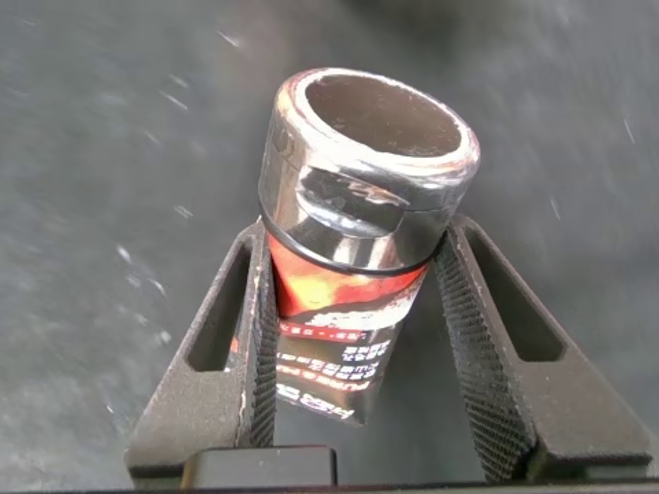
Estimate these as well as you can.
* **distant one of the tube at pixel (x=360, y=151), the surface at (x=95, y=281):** the surface at (x=95, y=281)
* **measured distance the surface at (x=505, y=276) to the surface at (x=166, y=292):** 21.3 cm
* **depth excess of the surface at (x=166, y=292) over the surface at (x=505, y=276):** 16.4 cm
